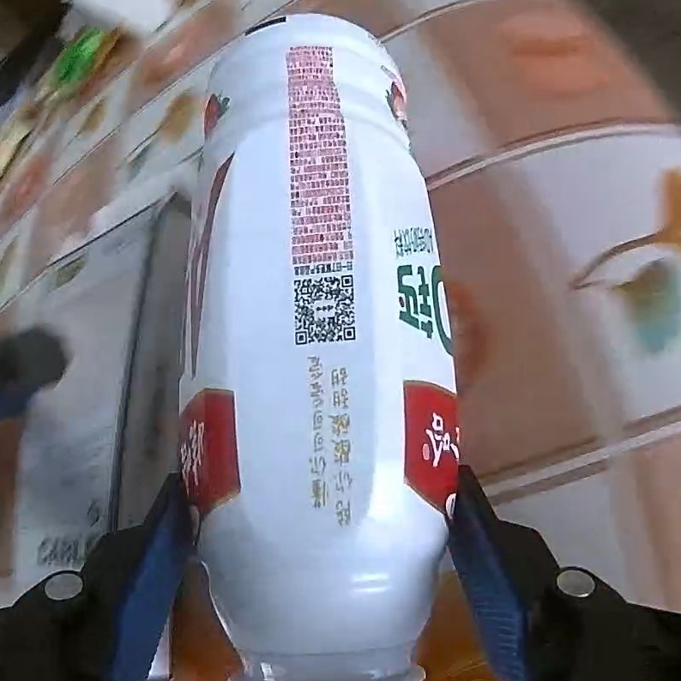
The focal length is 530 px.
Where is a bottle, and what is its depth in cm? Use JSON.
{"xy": [318, 354], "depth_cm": 9.8}
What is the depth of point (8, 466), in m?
0.26
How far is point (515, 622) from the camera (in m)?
0.07
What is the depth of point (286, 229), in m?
0.11
